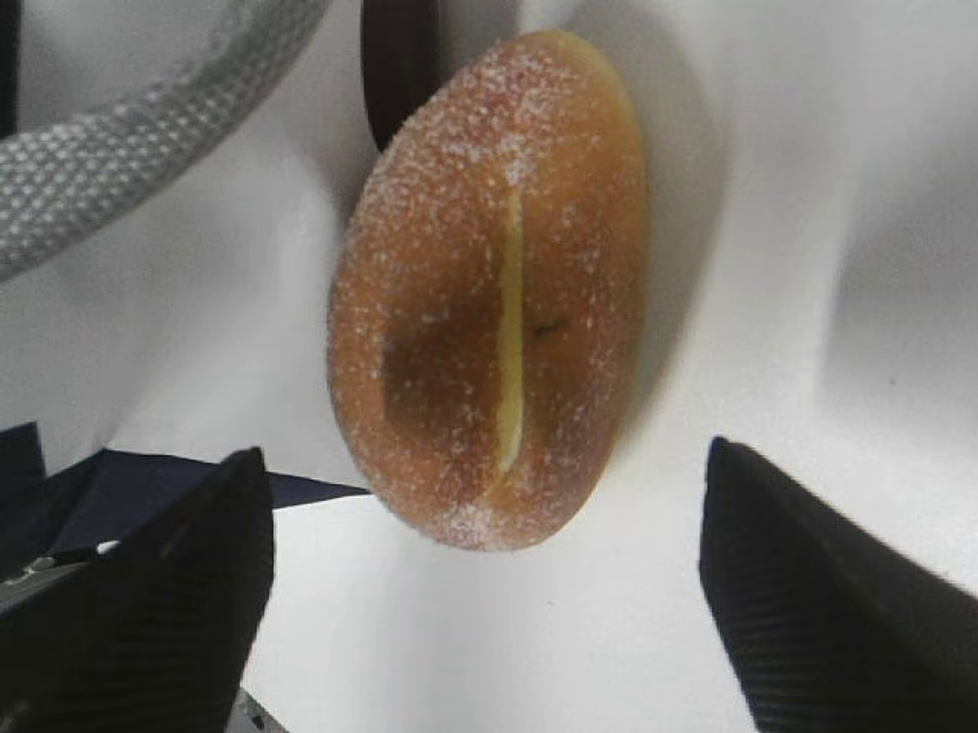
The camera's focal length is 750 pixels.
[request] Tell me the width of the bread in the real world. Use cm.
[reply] I'd say 6.3 cm.
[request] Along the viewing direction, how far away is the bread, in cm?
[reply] About 14.0 cm.
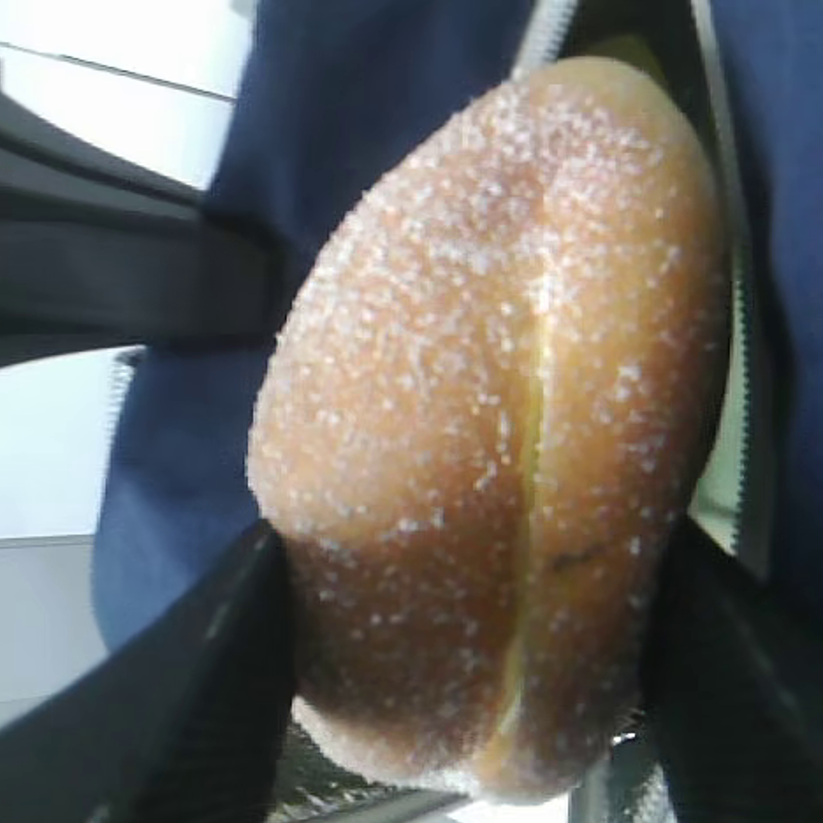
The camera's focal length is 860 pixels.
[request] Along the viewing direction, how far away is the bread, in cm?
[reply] About 10.0 cm.
